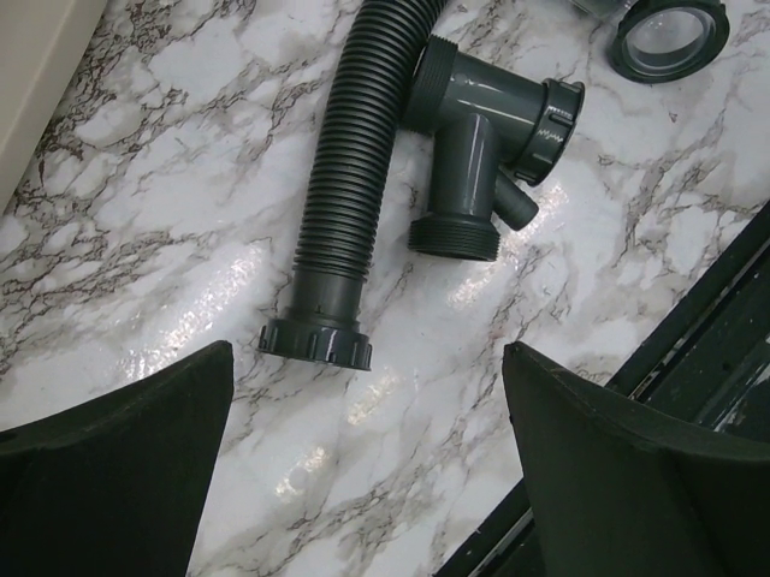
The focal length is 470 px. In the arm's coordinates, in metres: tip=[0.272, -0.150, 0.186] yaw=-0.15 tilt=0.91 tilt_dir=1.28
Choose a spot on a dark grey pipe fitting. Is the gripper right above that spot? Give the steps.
Dark grey pipe fitting: pixel (490, 117)
Going straight down, the gripper lands at: (341, 333)
Gap right in the picture ≈ 0.088 m
Gap up in the picture ≈ 0.127 m
Picture right, in the arm's axes = (cos(yaw), sin(yaw)) = (cos(-0.15), sin(-0.15)) = (0.989, -0.149)
Picture up, in the arm's axes = (-sin(yaw), cos(yaw)) = (0.149, 0.989)
Move = gap right * picture right + gap up * picture up = 0.088 * (0.989, -0.149) + 0.127 * (0.149, 0.989) = (0.106, 0.112) m
Target = tip + move = (0.272, -0.150) + (0.106, 0.112) = (0.378, -0.038) m
Distance to move = sqrt(0.106^2 + 0.112^2) = 0.154 m
Lined up (within 0.02 m)? 0.154 >= 0.02, so no
